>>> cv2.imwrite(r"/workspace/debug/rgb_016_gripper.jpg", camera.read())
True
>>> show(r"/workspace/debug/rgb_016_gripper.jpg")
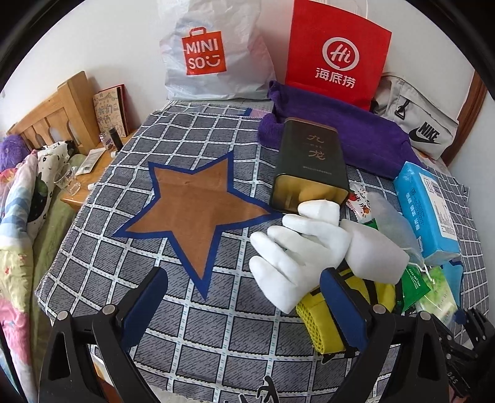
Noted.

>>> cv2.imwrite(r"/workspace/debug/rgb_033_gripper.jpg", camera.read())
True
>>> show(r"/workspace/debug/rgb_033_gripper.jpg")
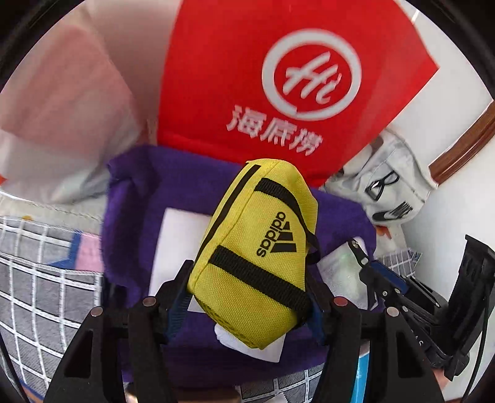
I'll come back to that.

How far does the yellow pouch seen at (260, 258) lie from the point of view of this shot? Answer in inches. It's about 3.3 inches away.
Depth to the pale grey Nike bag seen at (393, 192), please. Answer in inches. 9.8 inches or so.
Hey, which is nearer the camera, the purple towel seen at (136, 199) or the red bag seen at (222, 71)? It's the red bag.
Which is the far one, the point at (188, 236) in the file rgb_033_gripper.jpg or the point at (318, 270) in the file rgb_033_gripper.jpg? The point at (318, 270) in the file rgb_033_gripper.jpg lies farther out.
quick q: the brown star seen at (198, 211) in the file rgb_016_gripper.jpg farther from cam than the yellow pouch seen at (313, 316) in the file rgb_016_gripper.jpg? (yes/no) yes
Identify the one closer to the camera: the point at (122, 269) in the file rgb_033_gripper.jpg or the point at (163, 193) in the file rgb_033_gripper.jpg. The point at (122, 269) in the file rgb_033_gripper.jpg is closer.
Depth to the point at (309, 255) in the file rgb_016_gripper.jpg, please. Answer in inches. Maybe 6.3 inches.
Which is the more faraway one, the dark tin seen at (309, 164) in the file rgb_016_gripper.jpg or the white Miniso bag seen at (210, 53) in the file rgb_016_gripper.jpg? The white Miniso bag lies farther out.
